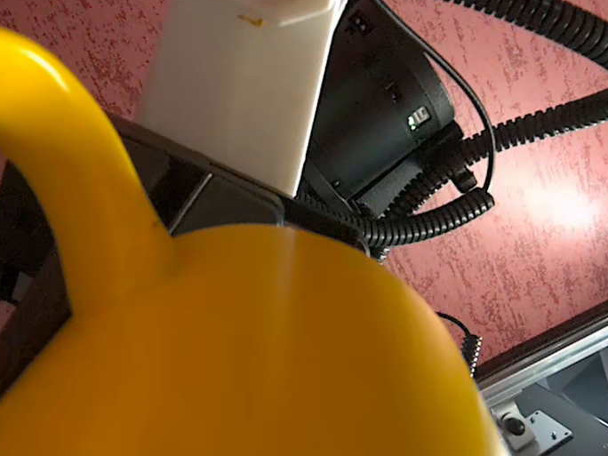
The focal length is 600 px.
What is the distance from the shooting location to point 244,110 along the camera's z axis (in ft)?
0.513

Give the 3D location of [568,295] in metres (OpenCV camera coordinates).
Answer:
(0.373, 0.092, 0.922)

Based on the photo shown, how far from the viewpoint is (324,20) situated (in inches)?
5.64

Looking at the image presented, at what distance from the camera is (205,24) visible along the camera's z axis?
0.493 feet

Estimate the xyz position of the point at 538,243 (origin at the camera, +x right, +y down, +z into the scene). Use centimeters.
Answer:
(31.6, 2.0, 88.2)

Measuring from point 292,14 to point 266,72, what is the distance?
18 millimetres

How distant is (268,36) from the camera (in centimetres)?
14.7

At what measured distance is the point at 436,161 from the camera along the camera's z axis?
25.4cm

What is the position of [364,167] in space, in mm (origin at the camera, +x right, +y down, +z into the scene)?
(21, -22, 236)

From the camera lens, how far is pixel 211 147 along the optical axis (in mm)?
161

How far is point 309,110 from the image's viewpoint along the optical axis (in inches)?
6.19

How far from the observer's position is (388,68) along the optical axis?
0.731 ft

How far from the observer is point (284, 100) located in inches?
6.09
